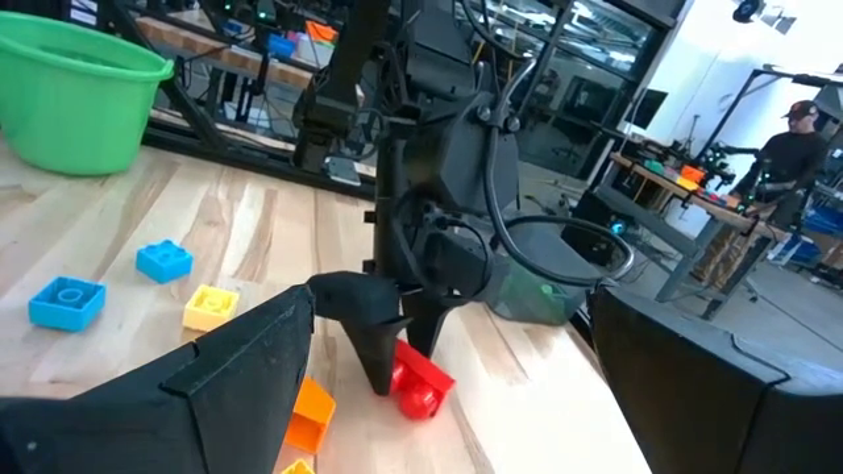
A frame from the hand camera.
Input: Current distance from fingertips to the yellow brick @ (212, 304) (inches)?
Output: 11.6 in
